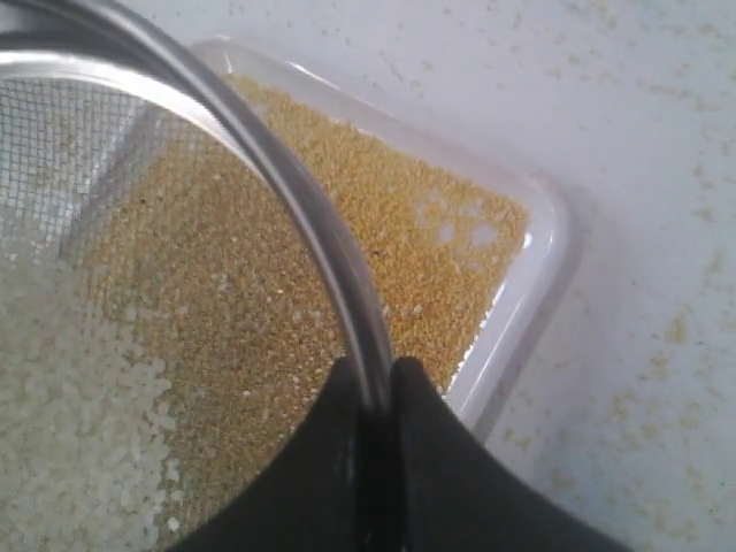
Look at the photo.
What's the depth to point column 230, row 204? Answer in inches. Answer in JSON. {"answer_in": 9.2}
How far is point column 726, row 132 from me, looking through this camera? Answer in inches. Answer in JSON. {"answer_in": 8.3}
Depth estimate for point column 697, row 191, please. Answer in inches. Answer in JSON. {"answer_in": 8.2}
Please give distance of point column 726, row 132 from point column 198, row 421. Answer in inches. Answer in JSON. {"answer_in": 8.9}
